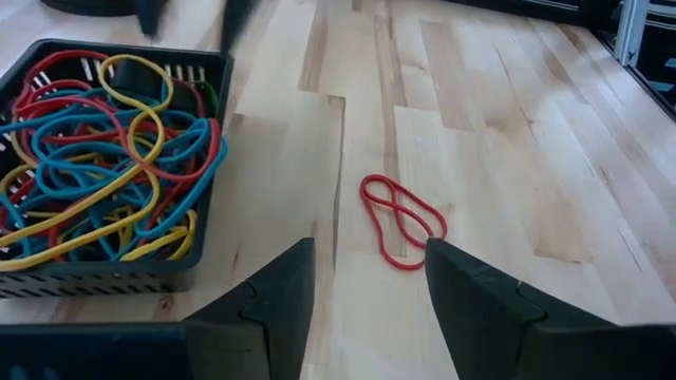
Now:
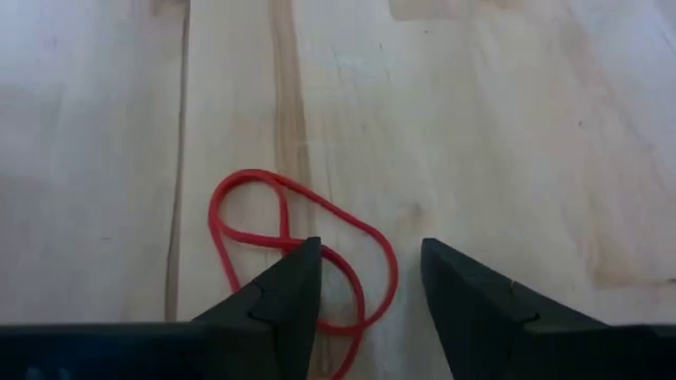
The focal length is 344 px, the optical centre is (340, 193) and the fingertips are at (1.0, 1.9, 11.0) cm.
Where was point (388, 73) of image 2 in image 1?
[439, 148]
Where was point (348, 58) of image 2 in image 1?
[420, 137]
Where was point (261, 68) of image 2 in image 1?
[377, 133]
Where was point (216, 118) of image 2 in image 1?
[357, 149]
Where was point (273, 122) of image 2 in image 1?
[383, 156]
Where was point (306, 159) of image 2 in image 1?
[398, 172]
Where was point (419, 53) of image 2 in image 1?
[455, 143]
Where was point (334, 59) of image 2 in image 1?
[413, 136]
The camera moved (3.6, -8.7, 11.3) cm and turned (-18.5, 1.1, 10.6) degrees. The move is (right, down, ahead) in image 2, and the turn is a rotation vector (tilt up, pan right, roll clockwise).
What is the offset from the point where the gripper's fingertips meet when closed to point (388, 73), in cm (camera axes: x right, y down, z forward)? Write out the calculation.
In image 1: (439, 148)
Lens distortion: small
Corrected for the turn = (439, 148) rotated by (18.5, -1.1, -10.6) degrees = (420, 7)
Shift in y = 7 - 73 = -66 px
Pixels from centre = 7 - 193 = -186 px
Depth = (focal length · move down - pixels from centre · move ahead) / shift = (344 · (-8.7) - (-186) · 11.3) / (-66) = (-2992.8 - (-2101.8)) / (-66) = -891 / (-66) = 13.5 cm
Right of the camera = (x - centre x) · depth / focal length = (388 - 340) · 13.5 / 344 = 1.9 cm
Down from the camera = (y - centre y) · depth / focal length = (73 - 193) · 13.5 / 344 = -4.7 cm
From the fingertips = (right, down, depth) - fingertips = (1.9, -4.7, 13.5) - (1.0, 1.9, 11.0) = (0.9, -6.6, 2.5) cm
Between the fingers? no
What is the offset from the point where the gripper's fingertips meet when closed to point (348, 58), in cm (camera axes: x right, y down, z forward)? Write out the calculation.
In image 1: (420, 137)
Lens distortion: small
Corrected for the turn = (420, 137) rotated by (18.5, -1.1, -10.6) degrees = (398, -2)
Shift in y = -2 - 58 = -60 px
Pixels from centre = -2 - 193 = -195 px
Depth = (focal length · move down - pixels from centre · move ahead) / shift = (344 · (-8.7) - (-195) · 11.3) / (-60) = (-2992.8 - (-2203.5)) / (-60) = -789.3 / (-60) = 13.2 cm
Right of the camera = (x - centre x) · depth / focal length = (348 - 340) · 13.2 / 344 = 0.3 cm
Down from the camera = (y - centre y) · depth / focal length = (58 - 193) · 13.2 / 344 = -5.2 cm
From the fingertips = (right, down, depth) - fingertips = (0.3, -5.2, 13.2) - (1.0, 1.9, 11.0) = (-0.7, -7.1, 2.2) cm
Between the fingers? no
